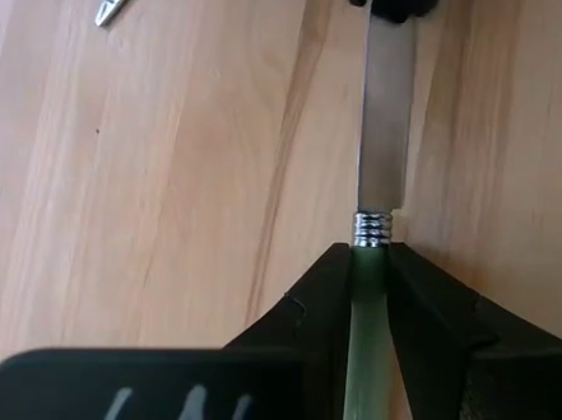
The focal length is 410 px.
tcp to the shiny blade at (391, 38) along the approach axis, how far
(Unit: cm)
Roughly 2.3 cm ahead of the tips.
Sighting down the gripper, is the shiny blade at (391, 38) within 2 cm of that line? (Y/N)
N
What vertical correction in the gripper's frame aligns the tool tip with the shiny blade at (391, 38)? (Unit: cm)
Go 5.7 cm up.
